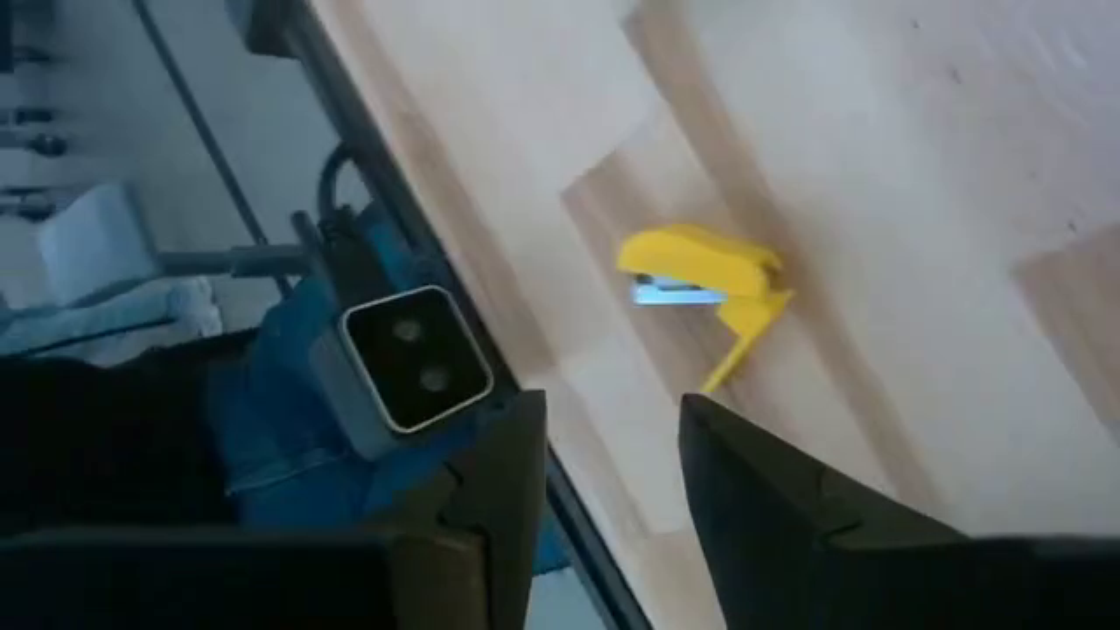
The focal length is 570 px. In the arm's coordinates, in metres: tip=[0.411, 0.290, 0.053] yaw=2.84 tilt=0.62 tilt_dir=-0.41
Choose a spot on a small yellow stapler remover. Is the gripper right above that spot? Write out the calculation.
Small yellow stapler remover: pixel (693, 268)
Spot straight below the gripper: (730, 330)
Gap right in the image ≈ -0.005 m
Gap up in the image ≈ 0.019 m
Image right, in the arm's axes = (cos(yaw), sin(yaw)) = (cos(2.84), sin(2.84)) = (-0.955, 0.297)
Image up, in the arm's axes = (-sin(yaw), cos(yaw)) = (-0.297, -0.955)
Move = gap right · image right + gap up · image up = -0.005 · (-0.955, 0.297) + 0.019 · (-0.297, -0.955) = (-0.001, -0.020) m
Target = tip + move = (0.411, 0.290) + (-0.001, -0.020) = (0.410, 0.270) m
Distance to move = √((-0.001)² + (-0.020)²) = 0.02002 m
Lined up (within 0.02 m)? 0.02002 ≥ 0.02, so no
